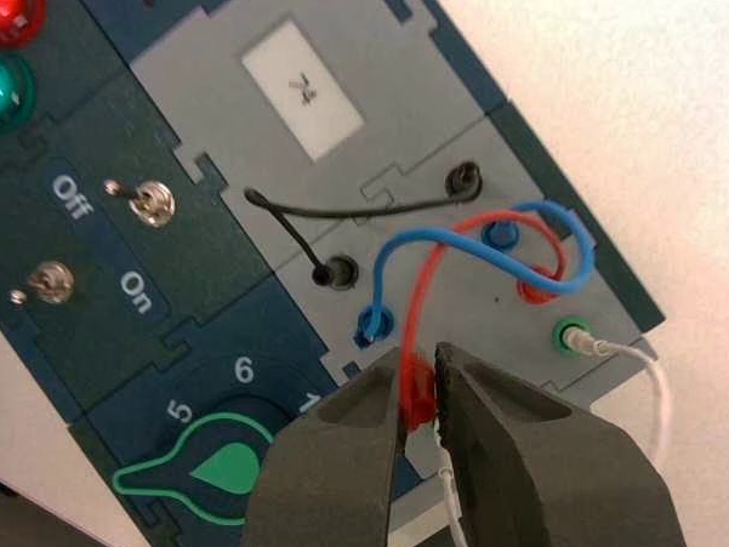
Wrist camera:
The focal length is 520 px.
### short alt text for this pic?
Gripper over a panel with colored wires

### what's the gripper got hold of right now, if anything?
It looks to be gripping or touching the red plug at one end of the red wire.

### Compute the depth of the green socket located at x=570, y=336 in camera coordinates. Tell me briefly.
About 18.0 cm.

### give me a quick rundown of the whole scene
A dark two-finger gripper is working at a gray and dark blue panel made of interlocking pieces. Black, blue, red and white wires are plugged into colored sockets on it. There are also two metal toggle switches by Off and On labels, a green pointer dial with numbers, and red and green round parts at the edge.

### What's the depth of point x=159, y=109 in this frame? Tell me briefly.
About 20.4 cm from the camera.

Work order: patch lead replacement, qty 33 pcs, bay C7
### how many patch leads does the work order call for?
The work order calls for 33 pcs.

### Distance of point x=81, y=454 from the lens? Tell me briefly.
Looks like 31.5 cm.

